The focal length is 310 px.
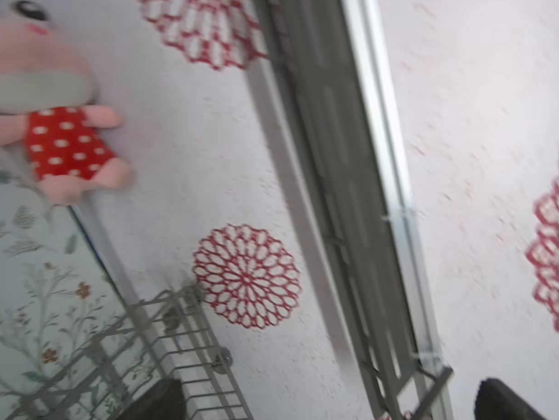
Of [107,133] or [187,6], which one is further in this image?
[107,133]

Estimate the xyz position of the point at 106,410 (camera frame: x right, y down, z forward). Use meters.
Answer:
(-0.212, 0.237, 0.420)

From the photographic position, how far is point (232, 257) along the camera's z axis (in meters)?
0.473

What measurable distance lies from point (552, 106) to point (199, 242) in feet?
1.549

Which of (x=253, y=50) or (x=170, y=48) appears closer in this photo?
(x=253, y=50)

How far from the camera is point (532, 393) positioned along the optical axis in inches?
15.06

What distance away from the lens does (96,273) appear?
1.501ft

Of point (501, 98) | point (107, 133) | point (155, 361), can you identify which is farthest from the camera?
point (155, 361)

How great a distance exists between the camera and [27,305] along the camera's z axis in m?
0.382

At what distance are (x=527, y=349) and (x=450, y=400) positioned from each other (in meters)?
0.137

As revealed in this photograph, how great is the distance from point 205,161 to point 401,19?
0.285m

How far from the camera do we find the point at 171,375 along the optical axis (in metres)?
0.517

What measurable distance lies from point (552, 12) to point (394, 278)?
0.297 metres

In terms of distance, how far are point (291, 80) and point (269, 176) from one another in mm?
152

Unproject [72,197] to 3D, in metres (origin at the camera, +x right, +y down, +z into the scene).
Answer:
(-0.236, -0.012, 0.408)

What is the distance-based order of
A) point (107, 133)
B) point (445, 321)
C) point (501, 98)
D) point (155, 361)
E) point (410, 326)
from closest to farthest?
point (501, 98), point (410, 326), point (445, 321), point (107, 133), point (155, 361)

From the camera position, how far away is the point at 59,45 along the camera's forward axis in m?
0.391

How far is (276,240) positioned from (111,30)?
31.1 centimetres

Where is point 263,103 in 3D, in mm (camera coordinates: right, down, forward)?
(-15, -121, 387)

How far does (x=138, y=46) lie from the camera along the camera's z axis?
1.349ft

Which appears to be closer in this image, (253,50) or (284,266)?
(253,50)

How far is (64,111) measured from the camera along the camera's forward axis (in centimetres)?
39.9

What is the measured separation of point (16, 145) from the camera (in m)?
0.414
